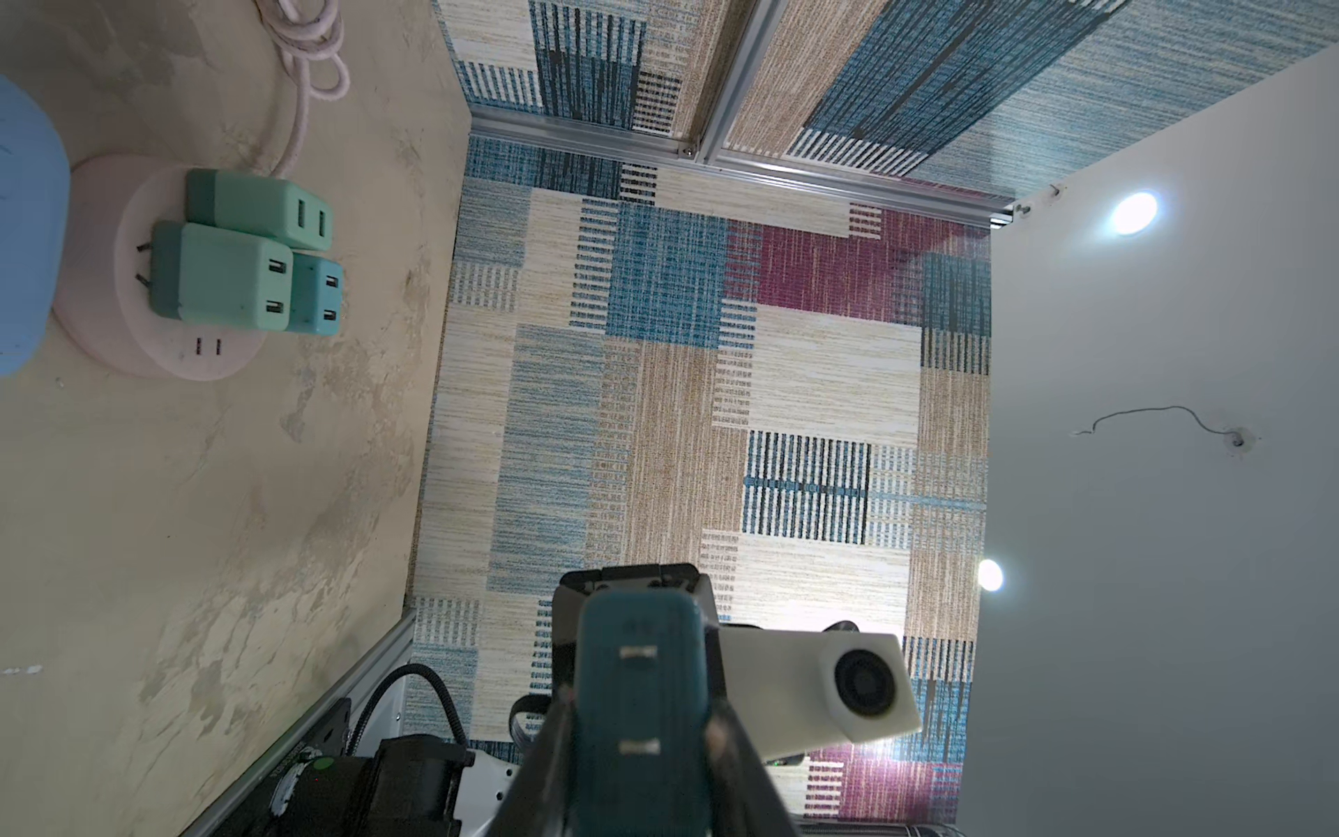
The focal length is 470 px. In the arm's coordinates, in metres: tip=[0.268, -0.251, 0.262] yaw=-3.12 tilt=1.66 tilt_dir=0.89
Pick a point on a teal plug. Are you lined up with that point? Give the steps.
Teal plug: pixel (239, 201)
Going straight down, the gripper lands: left of the image
Error right in the image ≈ -0.091 m (as if seen from straight overhead; perspective puts the point's pixel right of the landing spot)
Error up in the image ≈ -0.183 m
Image right, in the arm's axes = (cos(yaw), sin(yaw)) = (cos(-3.12), sin(-3.12)) = (-1.000, -0.022)
Image up, in the arm's axes = (-sin(yaw), cos(yaw)) = (0.022, -1.000)
Move = error right · image right + error up · image up = -0.091 · (-1.000, -0.022) + (-0.183) · (0.022, -1.000) = (0.087, 0.185) m
New position = tip + move = (0.268, -0.251) + (0.087, 0.185) = (0.355, -0.066) m
Length of the move = √(0.087² + 0.185²) = 0.204 m
Lined up (within 0.02 m)? 0.204 ≥ 0.02, so no
